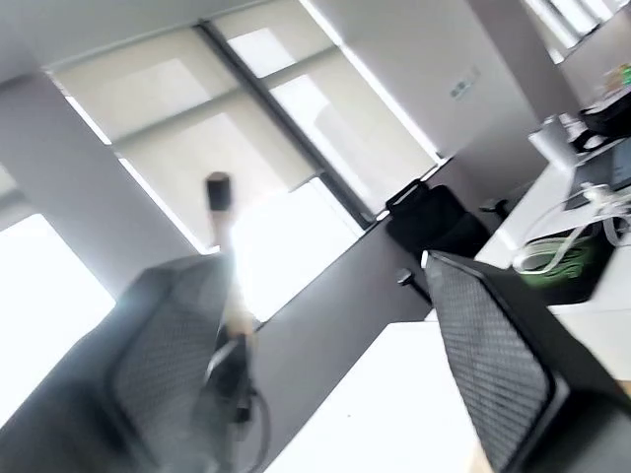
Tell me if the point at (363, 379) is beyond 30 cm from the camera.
yep
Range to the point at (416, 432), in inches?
19.1 in
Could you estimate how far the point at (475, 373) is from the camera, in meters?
0.070 m
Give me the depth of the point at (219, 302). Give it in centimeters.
8.9 cm
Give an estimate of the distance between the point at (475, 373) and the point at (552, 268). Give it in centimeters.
69.7 cm
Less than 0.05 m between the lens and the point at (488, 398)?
nope
